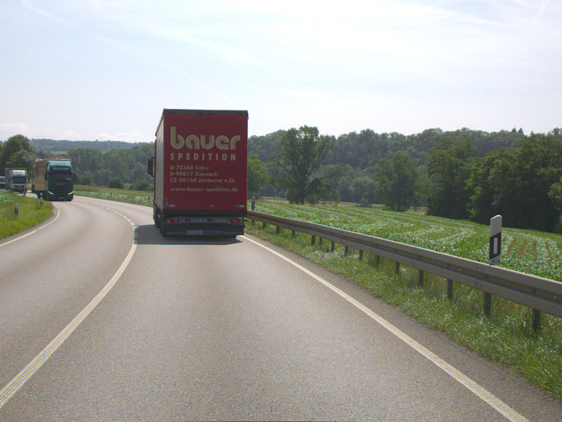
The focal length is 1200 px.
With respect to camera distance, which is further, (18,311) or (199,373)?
(18,311)

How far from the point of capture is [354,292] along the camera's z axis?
18073 millimetres

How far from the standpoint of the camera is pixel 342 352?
11438 mm

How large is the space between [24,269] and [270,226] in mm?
20544

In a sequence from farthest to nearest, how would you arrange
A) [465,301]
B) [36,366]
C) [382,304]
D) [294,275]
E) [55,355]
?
[294,275], [382,304], [465,301], [55,355], [36,366]

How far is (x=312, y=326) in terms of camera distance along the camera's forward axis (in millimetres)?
13667

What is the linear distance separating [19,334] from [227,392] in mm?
4156

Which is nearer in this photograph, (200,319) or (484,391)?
(484,391)

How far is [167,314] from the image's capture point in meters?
14.8

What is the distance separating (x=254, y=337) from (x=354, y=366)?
2334 millimetres

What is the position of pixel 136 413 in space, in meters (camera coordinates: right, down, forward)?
(-0.99, 1.38, 8.25)

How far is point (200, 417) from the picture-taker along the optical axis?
8.11 m

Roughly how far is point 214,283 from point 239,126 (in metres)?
16.5

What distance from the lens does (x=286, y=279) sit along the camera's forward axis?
67.2 feet

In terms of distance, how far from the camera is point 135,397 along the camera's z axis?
888 cm

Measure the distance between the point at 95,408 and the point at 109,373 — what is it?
168 centimetres

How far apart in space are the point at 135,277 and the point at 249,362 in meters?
10.1

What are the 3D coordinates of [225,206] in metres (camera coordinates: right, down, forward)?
(-1.63, -0.13, 35.39)

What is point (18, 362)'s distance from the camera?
1057 centimetres

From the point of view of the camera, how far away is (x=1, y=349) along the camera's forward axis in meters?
11.5

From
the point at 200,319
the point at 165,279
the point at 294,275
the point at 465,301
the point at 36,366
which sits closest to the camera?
the point at 36,366

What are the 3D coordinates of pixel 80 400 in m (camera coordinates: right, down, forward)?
(-1.46, 1.36, 8.71)
